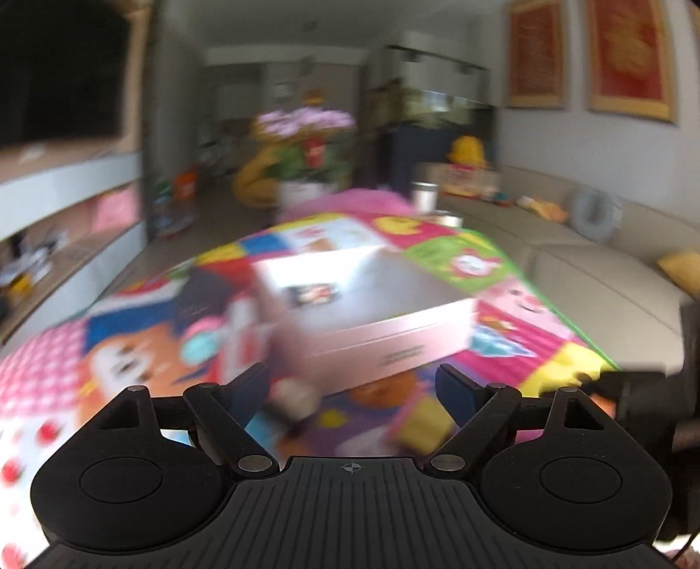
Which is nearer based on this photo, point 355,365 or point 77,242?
point 355,365

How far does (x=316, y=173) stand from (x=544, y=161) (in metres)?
1.764

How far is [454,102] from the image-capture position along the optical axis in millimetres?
2556

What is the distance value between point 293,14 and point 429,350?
481.9cm

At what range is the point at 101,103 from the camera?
135.2 cm

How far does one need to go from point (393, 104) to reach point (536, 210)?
163.0cm

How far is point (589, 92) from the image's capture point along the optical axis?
1.455 metres

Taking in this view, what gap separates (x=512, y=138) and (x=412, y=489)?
2894 millimetres

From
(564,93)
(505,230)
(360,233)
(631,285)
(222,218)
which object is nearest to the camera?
(360,233)

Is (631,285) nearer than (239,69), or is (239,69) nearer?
(631,285)

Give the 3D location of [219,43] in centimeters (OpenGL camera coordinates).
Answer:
(-219.0, 408.4, -396.6)

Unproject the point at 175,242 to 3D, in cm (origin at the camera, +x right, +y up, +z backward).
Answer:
(-137.9, 36.4, -229.0)

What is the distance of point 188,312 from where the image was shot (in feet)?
1.145

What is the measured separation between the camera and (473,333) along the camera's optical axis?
412mm

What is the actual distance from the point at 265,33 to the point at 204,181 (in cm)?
260.5

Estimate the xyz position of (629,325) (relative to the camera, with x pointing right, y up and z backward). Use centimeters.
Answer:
(94.6, -12.3, -80.8)

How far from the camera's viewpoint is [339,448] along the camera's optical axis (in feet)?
0.793

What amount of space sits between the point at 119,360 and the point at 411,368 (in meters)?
0.336

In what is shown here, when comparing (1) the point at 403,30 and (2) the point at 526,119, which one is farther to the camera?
(1) the point at 403,30

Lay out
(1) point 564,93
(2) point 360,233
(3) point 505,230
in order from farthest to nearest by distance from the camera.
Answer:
(1) point 564,93
(3) point 505,230
(2) point 360,233

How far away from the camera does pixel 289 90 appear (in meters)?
4.881

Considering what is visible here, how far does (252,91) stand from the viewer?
4806 mm

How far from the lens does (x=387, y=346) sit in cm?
30.8
